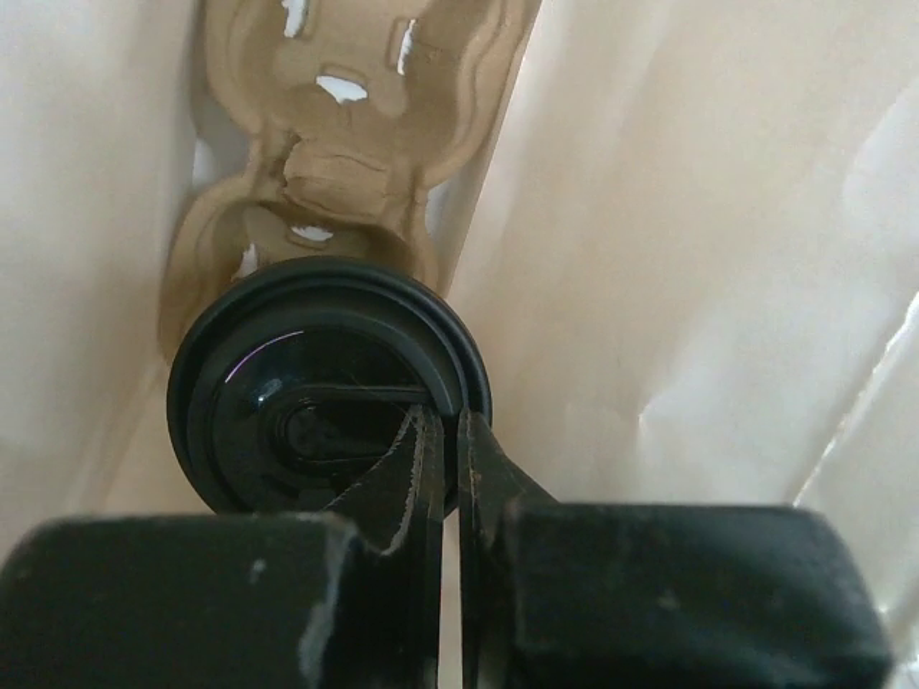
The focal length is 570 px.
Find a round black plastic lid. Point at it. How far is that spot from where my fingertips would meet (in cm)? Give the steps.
Where the fingertips would meet: pixel (448, 416), depth ~ 14.9 cm
Round black plastic lid: pixel (297, 376), depth ~ 14.2 cm
Ahead = object depth - fingertip depth = 14.2 - 14.9 = -0.7 cm
Right of the fingertips ~ -3.8 cm
Down from the fingertips ~ -1.1 cm
Distance = sqrt(ahead**2 + right**2 + down**2) = sqrt((-0.7)**2 + (-3.8)**2 + (-1.1)**2) = 4.0 cm
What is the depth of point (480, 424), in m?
0.126
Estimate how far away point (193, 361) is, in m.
0.142
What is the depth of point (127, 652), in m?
0.029
